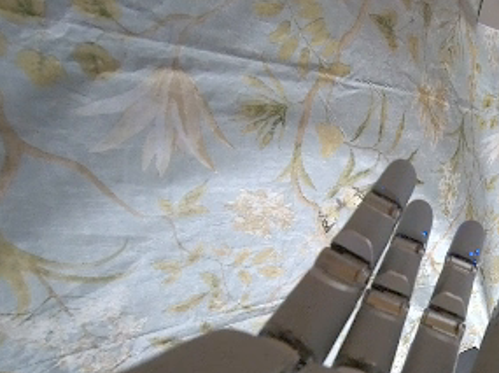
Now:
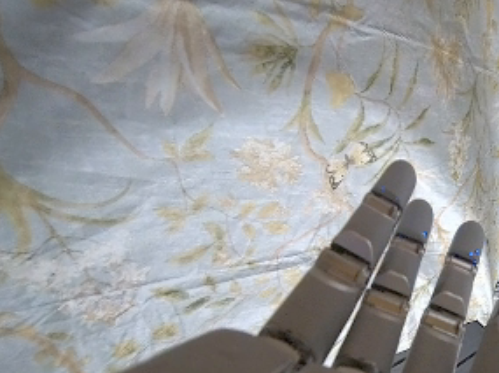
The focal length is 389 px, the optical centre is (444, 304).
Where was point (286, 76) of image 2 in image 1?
[277, 131]
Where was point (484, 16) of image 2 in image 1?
[468, 61]
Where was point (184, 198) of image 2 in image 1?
[180, 251]
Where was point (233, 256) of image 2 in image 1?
[229, 302]
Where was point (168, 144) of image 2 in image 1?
[164, 202]
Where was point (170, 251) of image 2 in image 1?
[167, 301]
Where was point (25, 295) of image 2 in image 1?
[23, 353]
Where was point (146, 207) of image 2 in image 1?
[142, 262]
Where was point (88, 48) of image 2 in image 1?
[86, 120]
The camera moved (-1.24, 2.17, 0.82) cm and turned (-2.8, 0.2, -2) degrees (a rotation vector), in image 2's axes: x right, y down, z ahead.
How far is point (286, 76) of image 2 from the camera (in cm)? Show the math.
In image 1: (277, 131)
Lens distortion: small, but non-square pixels can throw off triangulation
Estimated depth ~ 45.2 cm
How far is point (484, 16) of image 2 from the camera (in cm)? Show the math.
In image 1: (468, 61)
Lens distortion: small, but non-square pixels can throw off triangulation
Estimated depth ~ 67.4 cm
